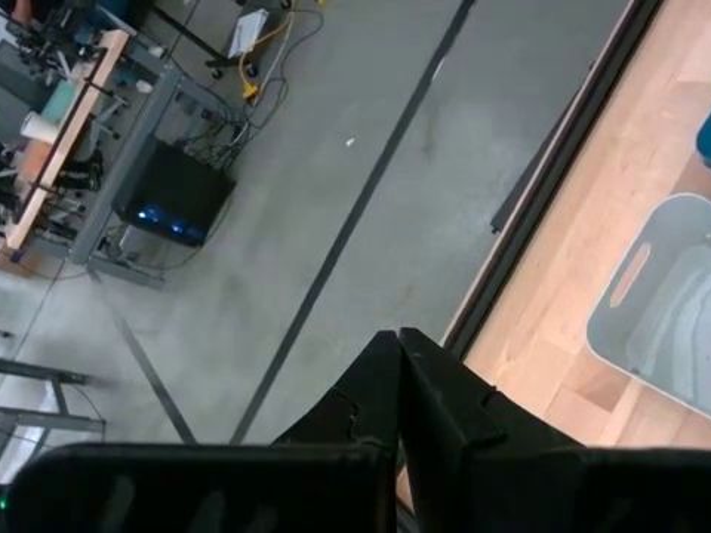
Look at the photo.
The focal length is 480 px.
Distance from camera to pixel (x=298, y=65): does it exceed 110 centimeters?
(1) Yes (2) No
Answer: (1)
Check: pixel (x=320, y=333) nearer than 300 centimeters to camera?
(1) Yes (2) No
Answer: (1)
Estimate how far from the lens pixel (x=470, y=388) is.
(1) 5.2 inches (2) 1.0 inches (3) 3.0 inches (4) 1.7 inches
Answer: (3)
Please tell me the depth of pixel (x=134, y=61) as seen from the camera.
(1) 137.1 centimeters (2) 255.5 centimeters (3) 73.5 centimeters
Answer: (2)
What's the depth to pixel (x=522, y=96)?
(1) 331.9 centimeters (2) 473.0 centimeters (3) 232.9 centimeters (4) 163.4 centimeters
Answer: (4)
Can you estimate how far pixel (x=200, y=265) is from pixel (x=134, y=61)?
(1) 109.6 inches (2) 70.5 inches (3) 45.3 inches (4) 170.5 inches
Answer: (3)
